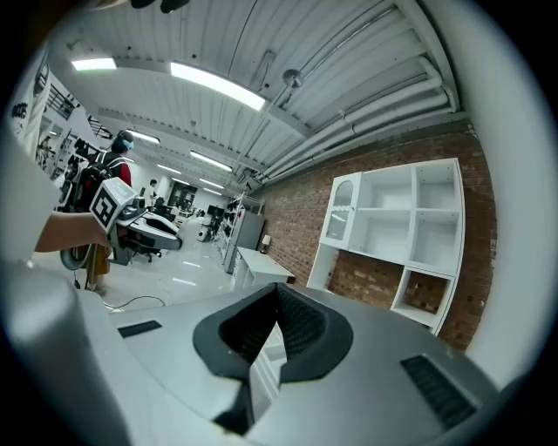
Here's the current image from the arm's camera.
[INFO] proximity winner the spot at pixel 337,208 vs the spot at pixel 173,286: spot at pixel 337,208
